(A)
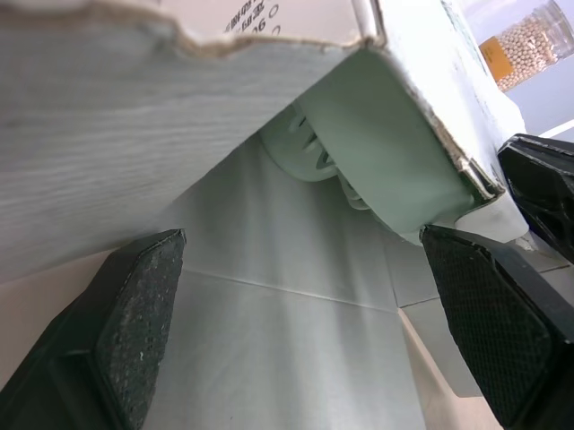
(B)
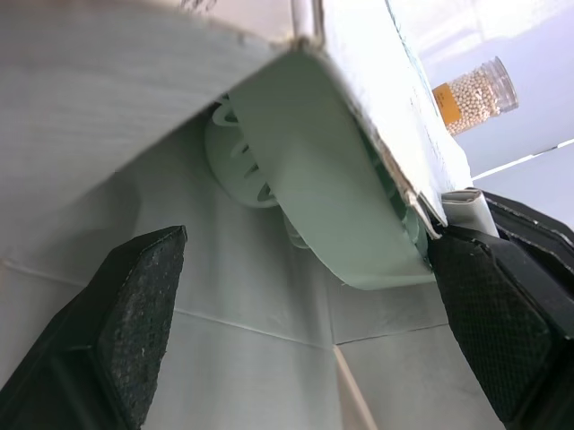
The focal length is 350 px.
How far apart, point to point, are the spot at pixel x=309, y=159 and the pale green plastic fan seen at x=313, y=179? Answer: 6 mm
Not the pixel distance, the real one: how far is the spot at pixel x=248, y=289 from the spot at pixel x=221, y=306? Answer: 21 mm
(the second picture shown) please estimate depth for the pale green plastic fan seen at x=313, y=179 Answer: 83 mm
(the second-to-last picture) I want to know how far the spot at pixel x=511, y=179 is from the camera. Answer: 109 mm
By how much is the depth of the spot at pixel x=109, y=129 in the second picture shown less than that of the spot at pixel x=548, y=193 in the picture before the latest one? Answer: 43 mm
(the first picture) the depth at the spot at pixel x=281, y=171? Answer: 153 mm
